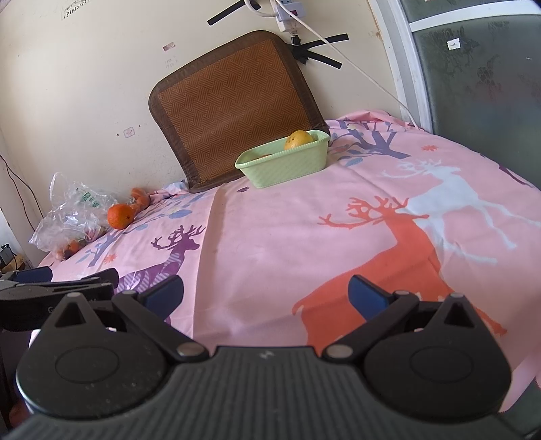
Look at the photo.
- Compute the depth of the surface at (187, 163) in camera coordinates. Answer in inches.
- Looks like 25.6 inches.
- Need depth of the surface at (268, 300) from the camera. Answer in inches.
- 8.3 inches from the camera.
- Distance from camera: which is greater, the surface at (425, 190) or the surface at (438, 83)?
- The farther one is the surface at (438, 83).
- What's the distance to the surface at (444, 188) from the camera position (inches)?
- About 9.6 inches.
